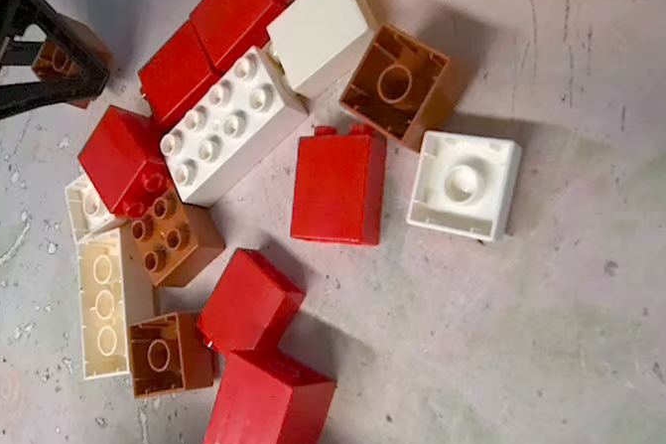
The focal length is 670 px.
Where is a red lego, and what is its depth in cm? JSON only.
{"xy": [338, 164], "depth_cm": 25.9}
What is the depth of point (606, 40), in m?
0.220
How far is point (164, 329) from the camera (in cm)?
30.9
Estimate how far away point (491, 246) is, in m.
0.236
